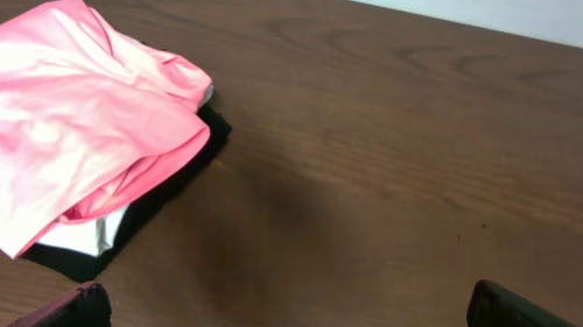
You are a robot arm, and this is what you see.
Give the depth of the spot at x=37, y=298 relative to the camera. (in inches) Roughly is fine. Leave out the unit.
13
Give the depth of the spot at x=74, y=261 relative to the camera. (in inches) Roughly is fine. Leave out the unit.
12
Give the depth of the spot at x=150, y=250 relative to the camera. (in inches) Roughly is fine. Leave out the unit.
14
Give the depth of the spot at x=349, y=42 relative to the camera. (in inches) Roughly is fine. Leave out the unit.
22
